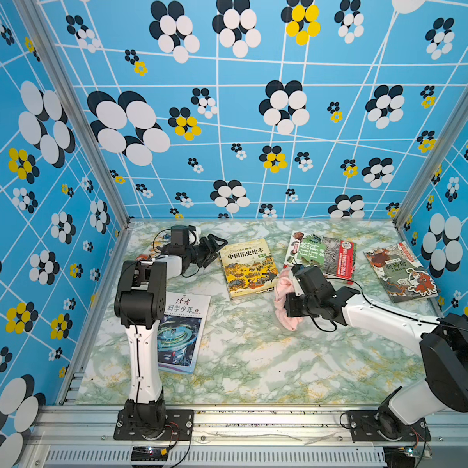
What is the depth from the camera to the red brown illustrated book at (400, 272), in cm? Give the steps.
Opposite edges: (384, 246), (417, 299)
True size: about 22.8 cm
Size in pixels = sqrt((417 - 384)^2 + (299 - 246)^2) = 62 px
Focal length: about 290 px
Distance = focal length * true size / size in pixels = 290 * 22.8 / 62 = 106.6 cm
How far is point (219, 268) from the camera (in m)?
1.068
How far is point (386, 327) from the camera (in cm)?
54.1
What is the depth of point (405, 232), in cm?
122.5
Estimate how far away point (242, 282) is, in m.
1.020
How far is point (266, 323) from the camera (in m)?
0.936
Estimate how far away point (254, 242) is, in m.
1.149
